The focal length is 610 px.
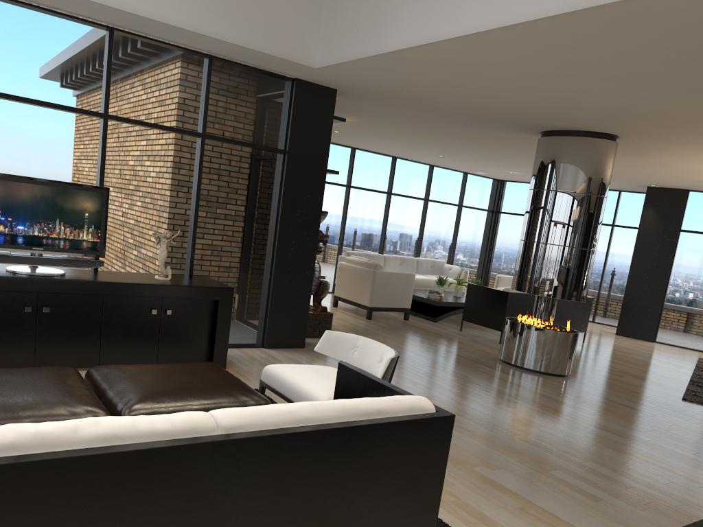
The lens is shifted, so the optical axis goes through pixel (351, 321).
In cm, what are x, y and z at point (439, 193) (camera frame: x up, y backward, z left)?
(268, -1265, -183)

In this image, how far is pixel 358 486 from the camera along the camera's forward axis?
2272 millimetres

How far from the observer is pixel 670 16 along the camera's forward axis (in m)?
3.18

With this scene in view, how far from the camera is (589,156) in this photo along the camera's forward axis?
21.6 ft

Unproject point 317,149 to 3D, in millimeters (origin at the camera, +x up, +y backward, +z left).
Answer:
(1763, -6223, 349)

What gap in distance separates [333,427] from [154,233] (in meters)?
3.52

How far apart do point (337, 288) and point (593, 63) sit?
6.08 metres

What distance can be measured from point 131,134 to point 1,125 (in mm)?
991

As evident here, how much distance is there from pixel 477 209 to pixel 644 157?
5.65m

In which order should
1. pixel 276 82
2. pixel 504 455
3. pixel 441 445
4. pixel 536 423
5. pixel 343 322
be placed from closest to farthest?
pixel 441 445 < pixel 504 455 < pixel 536 423 < pixel 276 82 < pixel 343 322

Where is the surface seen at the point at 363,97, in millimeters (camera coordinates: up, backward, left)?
(2380, -6444, -128)

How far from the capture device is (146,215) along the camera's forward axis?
5.49m

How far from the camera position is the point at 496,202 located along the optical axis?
13528mm

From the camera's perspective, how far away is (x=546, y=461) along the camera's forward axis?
13.9ft

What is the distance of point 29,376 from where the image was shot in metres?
3.05

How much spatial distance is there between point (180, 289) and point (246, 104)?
2.02m

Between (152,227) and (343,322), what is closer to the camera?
(152,227)

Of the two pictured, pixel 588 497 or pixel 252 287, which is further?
pixel 252 287

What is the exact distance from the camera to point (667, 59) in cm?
385

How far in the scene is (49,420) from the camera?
268cm

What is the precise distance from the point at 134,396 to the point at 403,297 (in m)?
6.73

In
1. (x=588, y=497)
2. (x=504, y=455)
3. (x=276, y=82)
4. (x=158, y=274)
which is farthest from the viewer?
(x=276, y=82)

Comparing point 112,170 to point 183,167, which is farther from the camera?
point 183,167
